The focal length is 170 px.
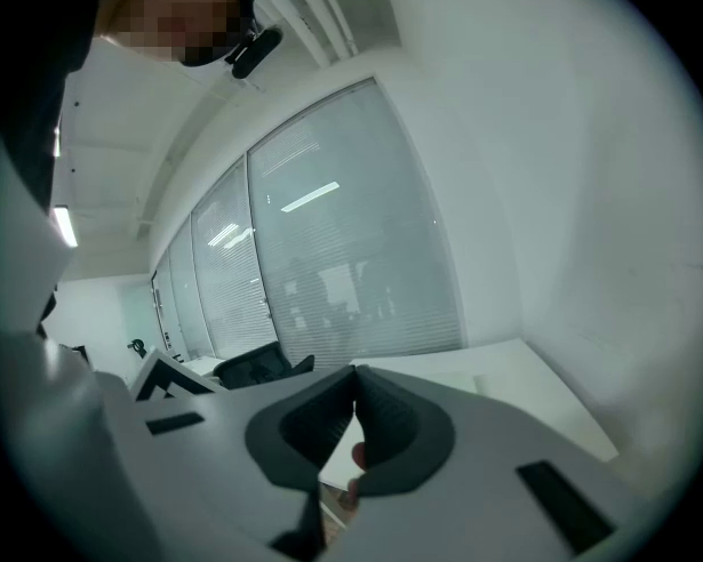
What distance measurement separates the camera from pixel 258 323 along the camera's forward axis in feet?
3.719

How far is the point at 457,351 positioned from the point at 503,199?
0.692 meters

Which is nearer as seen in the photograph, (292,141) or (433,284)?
(433,284)

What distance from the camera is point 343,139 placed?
0.811 metres

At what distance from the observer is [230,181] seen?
1.196 m

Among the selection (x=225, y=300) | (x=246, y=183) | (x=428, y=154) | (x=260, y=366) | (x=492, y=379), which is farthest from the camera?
(x=225, y=300)

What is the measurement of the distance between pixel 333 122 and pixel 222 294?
1539 millimetres

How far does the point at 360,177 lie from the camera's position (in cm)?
79.1

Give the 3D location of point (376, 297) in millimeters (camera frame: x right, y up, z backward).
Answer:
(119, -79, -807)

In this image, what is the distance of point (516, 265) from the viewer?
54.7 centimetres

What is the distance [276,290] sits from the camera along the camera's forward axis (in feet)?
3.431

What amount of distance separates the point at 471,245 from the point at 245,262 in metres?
1.376

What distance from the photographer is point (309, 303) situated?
0.956 meters

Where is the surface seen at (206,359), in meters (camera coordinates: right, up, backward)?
(-1.575, -0.847, -1.459)

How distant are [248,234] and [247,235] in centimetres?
1.5

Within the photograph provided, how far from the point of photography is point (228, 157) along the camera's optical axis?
1.211 meters

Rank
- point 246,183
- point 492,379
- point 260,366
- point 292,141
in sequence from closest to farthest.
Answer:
point 492,379 < point 260,366 < point 292,141 < point 246,183

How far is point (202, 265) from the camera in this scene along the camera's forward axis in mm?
1410

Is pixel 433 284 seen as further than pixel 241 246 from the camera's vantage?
No

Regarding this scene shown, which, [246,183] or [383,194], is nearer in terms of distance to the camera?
[383,194]

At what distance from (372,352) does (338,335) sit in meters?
0.197

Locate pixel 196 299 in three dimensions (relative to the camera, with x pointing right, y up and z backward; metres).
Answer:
(-1.706, -0.208, -1.523)

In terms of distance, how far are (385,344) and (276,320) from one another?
2.340ft
